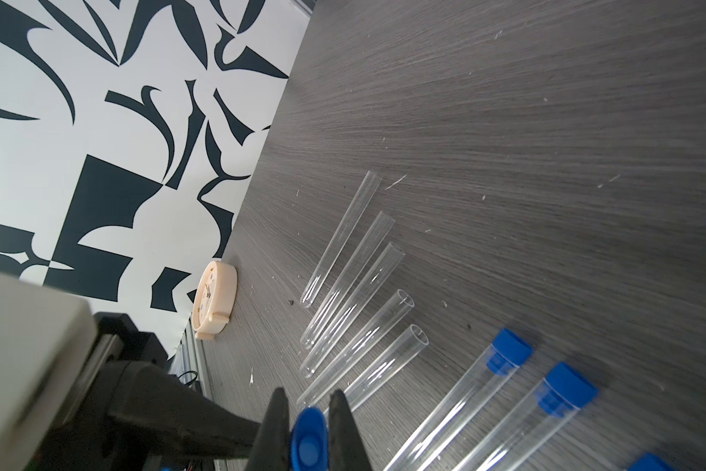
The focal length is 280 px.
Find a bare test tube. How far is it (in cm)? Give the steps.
Location: (372, 180)
Edges: (303, 306), (375, 173)
Size in the image = √((375 − 303)² + (306 − 173)²) = 151 px
Physical size ≈ 15.9 cm
Depth = focal length × physical size ÷ size in the image = 280 × 15.9 ÷ 151 = 29.5 cm
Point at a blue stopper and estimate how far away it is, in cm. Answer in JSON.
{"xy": [309, 433], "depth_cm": 7.2}
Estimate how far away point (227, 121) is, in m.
0.633
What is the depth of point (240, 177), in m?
0.674
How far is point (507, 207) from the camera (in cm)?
17.5
